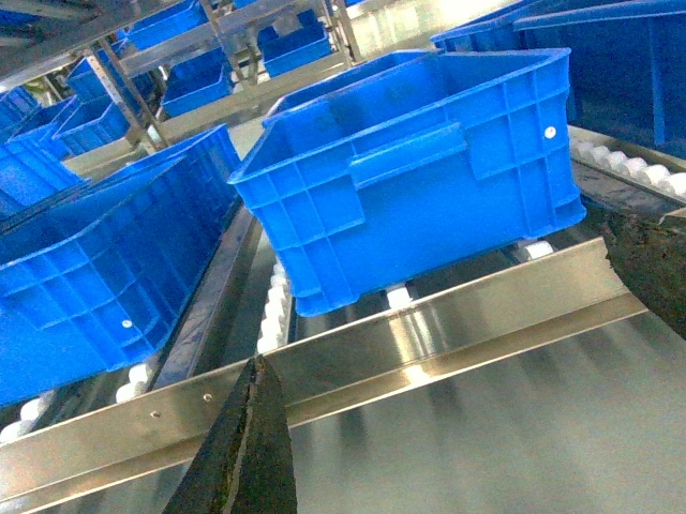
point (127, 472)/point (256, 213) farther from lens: Point (127, 472).
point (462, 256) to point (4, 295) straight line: 47.2 cm.
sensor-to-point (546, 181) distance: 41.5 cm.
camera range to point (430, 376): 43.2 cm.
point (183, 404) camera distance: 43.5 cm.
